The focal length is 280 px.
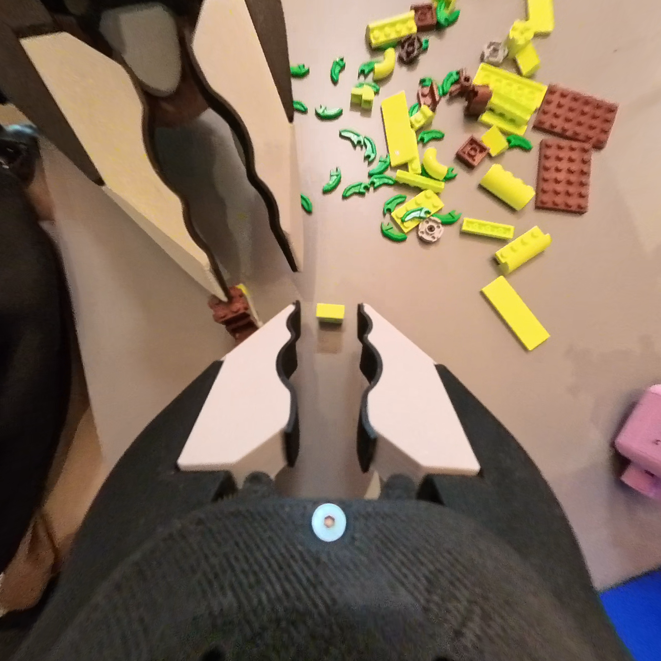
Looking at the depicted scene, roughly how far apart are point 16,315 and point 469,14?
35.8 centimetres

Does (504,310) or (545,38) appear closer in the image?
(504,310)

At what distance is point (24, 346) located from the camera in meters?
0.163

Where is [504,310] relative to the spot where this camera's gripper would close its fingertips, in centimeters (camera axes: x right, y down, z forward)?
(11.1, 0.2, 2.4)

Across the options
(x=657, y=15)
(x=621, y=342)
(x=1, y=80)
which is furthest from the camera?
(x=657, y=15)

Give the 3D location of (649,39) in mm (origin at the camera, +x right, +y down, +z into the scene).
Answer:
(224, -204, 195)

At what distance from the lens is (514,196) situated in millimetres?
179

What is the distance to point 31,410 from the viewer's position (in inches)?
6.61

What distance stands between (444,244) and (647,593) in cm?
22.5

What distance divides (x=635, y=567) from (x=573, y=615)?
0.209 meters

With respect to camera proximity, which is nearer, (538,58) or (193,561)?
(193,561)

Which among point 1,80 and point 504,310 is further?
point 504,310

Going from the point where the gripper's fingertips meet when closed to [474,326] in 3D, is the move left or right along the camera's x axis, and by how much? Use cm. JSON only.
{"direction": "right", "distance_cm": 9.3}

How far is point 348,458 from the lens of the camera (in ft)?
0.566

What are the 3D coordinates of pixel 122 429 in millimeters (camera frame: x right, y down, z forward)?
(-132, 63, 177)

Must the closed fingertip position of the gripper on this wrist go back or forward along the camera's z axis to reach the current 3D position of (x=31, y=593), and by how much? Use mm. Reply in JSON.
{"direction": "forward", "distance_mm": 57}

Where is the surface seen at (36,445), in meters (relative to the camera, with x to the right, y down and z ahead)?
(-0.190, 0.074, 0.179)

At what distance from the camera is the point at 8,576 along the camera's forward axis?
204 millimetres

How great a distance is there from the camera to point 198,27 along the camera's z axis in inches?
3.81

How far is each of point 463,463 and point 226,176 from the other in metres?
0.214

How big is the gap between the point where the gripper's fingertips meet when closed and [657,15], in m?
0.314

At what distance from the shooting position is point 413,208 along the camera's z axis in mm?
183

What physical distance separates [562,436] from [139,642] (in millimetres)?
216

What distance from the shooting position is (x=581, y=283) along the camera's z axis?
0.180 metres

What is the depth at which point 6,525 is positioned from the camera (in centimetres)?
19.0

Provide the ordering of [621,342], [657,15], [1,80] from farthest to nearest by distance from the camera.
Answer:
[657,15], [621,342], [1,80]

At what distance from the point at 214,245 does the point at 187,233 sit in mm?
73
